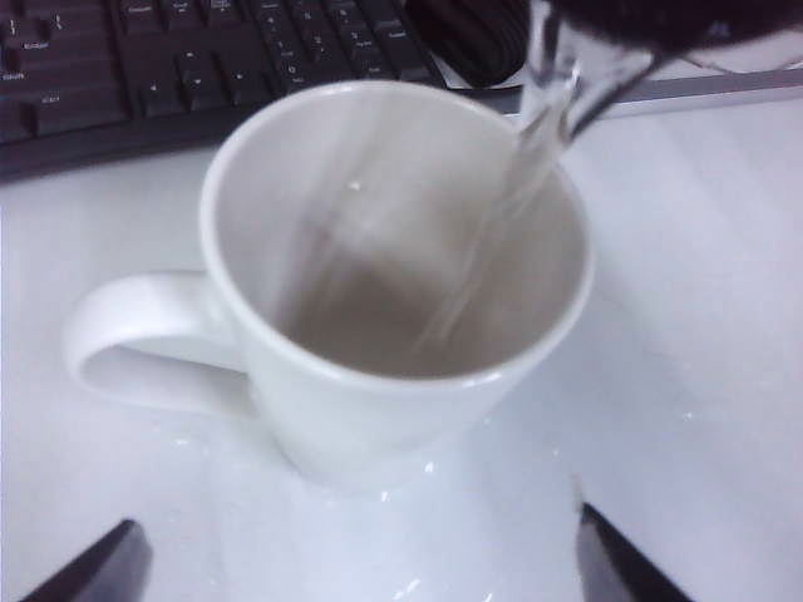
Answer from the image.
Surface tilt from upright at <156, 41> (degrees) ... 88°
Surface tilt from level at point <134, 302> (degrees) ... 11°
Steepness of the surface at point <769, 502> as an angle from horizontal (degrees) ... 0°
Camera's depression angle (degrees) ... 59°
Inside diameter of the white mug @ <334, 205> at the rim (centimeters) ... 8 cm
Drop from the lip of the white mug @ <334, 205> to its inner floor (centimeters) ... 12 cm
